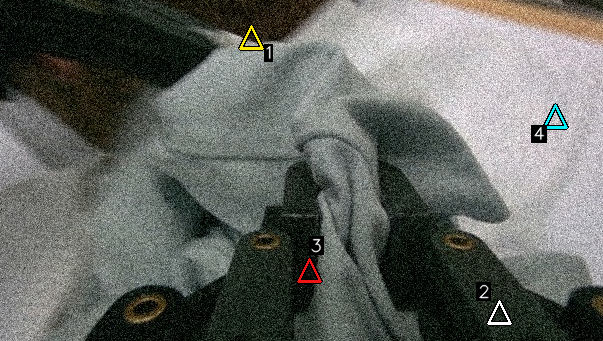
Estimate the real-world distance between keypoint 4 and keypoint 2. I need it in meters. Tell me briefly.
About 0.252m.

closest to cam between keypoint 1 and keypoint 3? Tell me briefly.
Should be keypoint 3.

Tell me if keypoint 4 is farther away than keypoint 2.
yes

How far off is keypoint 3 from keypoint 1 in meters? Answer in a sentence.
My estimate is 0.277m.

